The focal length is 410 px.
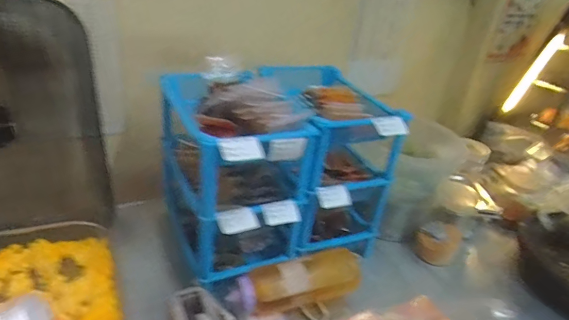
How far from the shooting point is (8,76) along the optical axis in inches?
31.87

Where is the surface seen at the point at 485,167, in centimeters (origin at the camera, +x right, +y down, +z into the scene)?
(55.0, 2.0, 111.8)

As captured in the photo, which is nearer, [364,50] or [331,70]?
[331,70]

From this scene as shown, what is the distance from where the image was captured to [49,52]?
797mm

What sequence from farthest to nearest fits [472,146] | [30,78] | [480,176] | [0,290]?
[480,176] > [472,146] > [30,78] > [0,290]

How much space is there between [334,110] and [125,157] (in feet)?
1.67

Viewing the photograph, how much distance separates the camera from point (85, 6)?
0.80 m

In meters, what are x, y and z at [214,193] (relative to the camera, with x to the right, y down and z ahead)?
(-0.110, 0.052, 0.638)

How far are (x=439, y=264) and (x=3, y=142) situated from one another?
96.3 cm

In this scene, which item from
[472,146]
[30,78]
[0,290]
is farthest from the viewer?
[472,146]

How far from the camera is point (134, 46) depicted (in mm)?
889

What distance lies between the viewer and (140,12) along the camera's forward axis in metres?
0.86

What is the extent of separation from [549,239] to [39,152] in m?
1.11

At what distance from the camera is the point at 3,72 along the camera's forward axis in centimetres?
80.3

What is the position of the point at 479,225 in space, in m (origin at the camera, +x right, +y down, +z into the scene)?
(0.445, 0.149, 0.936)

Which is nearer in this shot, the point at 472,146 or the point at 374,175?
the point at 374,175

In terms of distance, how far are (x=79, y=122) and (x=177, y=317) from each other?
1.587ft

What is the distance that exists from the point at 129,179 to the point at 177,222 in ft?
0.61

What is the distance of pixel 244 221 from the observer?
664 mm

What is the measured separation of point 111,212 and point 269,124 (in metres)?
0.41

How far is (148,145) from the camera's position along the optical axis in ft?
3.12

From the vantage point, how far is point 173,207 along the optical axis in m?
0.88

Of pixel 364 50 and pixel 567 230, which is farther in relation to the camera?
pixel 364 50
